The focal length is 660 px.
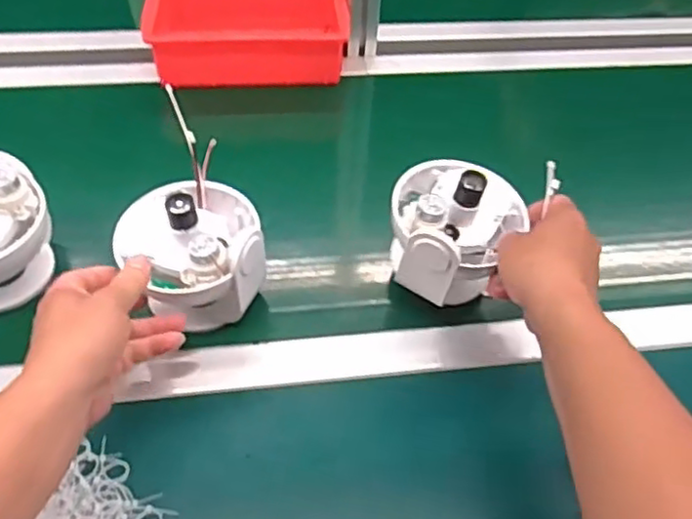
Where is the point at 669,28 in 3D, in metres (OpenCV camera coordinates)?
(0.474, -0.338, 0.936)

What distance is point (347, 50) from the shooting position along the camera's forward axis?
2.760ft

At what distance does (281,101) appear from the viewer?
2.826 feet

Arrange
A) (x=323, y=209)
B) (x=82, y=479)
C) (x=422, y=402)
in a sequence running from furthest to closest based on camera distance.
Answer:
1. (x=323, y=209)
2. (x=422, y=402)
3. (x=82, y=479)

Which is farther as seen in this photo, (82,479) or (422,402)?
(422,402)

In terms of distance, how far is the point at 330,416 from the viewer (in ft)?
1.729

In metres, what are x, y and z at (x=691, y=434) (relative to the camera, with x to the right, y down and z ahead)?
(0.181, 0.092, 0.342)

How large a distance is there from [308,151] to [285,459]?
0.513 m

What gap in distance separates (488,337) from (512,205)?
14.2 centimetres

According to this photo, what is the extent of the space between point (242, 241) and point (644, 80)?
68.8 cm

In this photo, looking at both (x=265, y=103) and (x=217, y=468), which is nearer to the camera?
(x=217, y=468)

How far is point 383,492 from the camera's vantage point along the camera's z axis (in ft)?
1.596

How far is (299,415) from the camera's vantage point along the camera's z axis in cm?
52.8

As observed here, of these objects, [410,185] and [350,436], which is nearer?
[350,436]

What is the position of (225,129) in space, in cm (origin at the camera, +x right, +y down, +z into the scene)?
(-15.8, -17.2, 86.6)

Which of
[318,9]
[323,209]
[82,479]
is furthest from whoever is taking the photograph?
[323,209]

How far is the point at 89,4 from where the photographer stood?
1243 mm

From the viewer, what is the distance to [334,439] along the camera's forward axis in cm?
51.4

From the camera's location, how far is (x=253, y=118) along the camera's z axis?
34.15 inches

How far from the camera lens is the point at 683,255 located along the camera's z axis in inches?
33.36

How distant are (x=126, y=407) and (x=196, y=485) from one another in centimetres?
8.9

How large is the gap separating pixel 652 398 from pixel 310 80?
22.33 inches

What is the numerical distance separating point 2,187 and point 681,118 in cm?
83.3
